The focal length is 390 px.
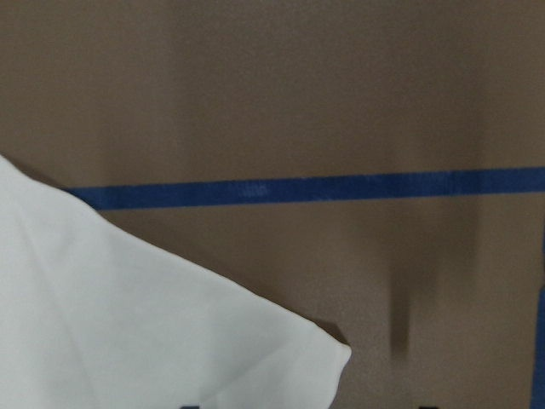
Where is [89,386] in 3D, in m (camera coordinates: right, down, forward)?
(-0.083, 0.083, 0.178)

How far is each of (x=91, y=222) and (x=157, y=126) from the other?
0.162 ft

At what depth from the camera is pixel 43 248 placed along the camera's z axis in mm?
167

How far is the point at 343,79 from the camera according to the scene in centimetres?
15.1

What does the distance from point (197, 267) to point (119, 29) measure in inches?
3.88

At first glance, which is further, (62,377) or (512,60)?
(62,377)

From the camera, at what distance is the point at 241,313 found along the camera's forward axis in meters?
0.169

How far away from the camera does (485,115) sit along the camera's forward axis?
0.151 meters

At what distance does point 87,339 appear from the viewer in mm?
174

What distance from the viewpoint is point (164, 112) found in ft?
0.510

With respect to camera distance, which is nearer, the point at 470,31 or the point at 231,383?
the point at 470,31

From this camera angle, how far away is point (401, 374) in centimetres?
17.3

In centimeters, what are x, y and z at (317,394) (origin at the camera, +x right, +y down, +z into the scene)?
(1.9, 8.3, 17.2)

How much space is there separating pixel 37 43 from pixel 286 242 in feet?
0.411

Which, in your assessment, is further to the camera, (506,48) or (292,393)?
(292,393)

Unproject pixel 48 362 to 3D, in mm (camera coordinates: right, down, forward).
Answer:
(-101, 72, 176)

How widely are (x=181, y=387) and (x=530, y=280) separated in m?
0.156

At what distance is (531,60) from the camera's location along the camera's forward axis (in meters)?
0.147

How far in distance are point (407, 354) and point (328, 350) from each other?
3.5 cm

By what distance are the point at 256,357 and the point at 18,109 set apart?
0.142 m

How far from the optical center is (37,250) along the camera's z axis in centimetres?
16.7
